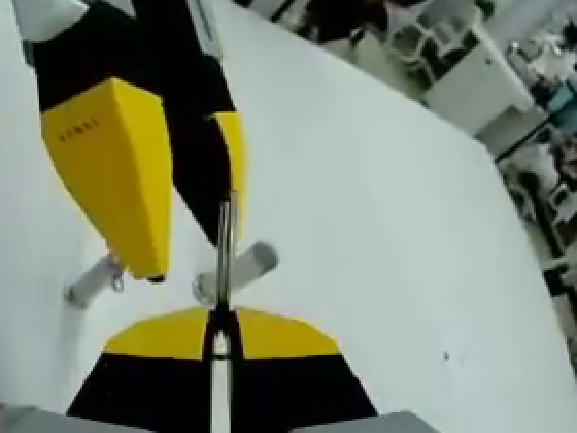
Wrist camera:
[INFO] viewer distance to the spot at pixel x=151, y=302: 27 centimeters.
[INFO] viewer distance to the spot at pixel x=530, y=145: 393 centimeters.
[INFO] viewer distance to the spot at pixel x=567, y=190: 408 centimeters.
